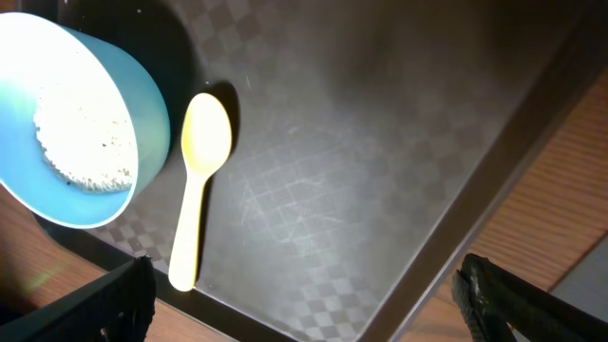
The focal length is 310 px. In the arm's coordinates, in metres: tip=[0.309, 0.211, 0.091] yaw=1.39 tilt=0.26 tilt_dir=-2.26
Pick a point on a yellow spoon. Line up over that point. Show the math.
Yellow spoon: pixel (205, 132)
Going straight down, the gripper lands at: (339, 178)
Offset right in the picture ≈ -0.083 m
Offset up in the picture ≈ 0.026 m
Picture right, in the arm's axes = (cos(yaw), sin(yaw)) = (cos(1.39), sin(1.39)) = (0.180, 0.984)
Picture up, in the arm's axes = (-sin(yaw), cos(yaw)) = (-0.984, 0.180)
Move = offset right · picture right + offset up · picture up = -0.083 · (0.180, 0.984) + 0.026 · (-0.984, 0.180) = (-0.041, -0.077) m
Target = tip + move = (0.309, 0.211) + (-0.041, -0.077) = (0.268, 0.134) m
Distance to move = √((-0.041)² + (-0.077)²) = 0.087 m
Lined up before moving (within 0.02 m)? 0.087 ≥ 0.02, so no
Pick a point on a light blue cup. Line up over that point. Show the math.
Light blue cup: pixel (51, 55)
Going straight down, the gripper lands at: (339, 178)
Offset right in the picture ≈ -0.162 m
Offset up in the picture ≈ 0.071 m
Picture right, in the arm's axes = (cos(yaw), sin(yaw)) = (cos(1.39), sin(1.39)) = (0.180, 0.984)
Picture up, in the arm's axes = (-sin(yaw), cos(yaw)) = (-0.984, 0.180)
Move = offset right · picture right + offset up · picture up = -0.162 · (0.180, 0.984) + 0.071 · (-0.984, 0.180) = (-0.099, -0.147) m
Target = tip + move = (0.309, 0.211) + (-0.099, -0.147) = (0.210, 0.064) m
Distance to move = √((-0.099)² + (-0.147)²) = 0.177 m
Lined up before moving (within 0.02 m)? 0.177 ≥ 0.02, so no
